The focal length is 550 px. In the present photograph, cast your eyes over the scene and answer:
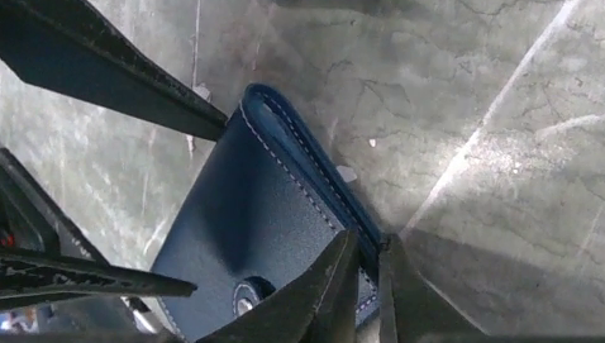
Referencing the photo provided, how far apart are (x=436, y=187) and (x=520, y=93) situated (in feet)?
0.113

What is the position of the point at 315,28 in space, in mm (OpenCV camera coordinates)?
(4, -42, 161)

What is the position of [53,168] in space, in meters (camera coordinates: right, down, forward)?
(-0.152, -0.001, 0.369)

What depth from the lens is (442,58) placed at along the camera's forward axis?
129 millimetres

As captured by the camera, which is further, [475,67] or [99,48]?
[99,48]

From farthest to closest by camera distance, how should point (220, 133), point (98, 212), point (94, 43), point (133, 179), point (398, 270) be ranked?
point (98, 212) → point (133, 179) → point (220, 133) → point (94, 43) → point (398, 270)

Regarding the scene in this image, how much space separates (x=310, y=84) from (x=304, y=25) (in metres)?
0.017

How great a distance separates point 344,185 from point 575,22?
7.7cm

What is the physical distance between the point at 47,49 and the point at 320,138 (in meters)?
0.079

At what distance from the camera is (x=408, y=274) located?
10.7 cm

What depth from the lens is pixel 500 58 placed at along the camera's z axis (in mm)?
117

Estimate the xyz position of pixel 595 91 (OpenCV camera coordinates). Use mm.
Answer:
(58, -16, 102)

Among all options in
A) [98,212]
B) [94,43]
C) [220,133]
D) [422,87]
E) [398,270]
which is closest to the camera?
[398,270]

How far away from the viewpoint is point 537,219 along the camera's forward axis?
11.8 cm

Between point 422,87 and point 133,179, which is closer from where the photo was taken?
point 422,87

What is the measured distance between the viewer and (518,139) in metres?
0.117

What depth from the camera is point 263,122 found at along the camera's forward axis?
6.56 inches

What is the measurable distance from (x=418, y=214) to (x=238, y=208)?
0.192ft

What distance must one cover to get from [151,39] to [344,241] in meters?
0.146

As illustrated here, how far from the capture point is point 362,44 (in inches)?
5.83

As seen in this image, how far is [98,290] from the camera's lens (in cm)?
16.4

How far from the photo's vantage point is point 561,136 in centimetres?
10.9

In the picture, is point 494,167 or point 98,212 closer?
point 494,167
